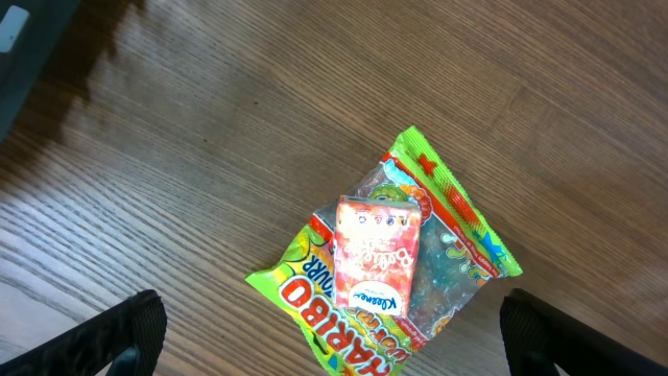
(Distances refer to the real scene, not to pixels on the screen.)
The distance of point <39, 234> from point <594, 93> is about 434 millimetres.
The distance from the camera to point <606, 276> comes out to 285 millimetres.
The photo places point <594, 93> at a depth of 261 millimetres.
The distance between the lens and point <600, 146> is 268 millimetres.
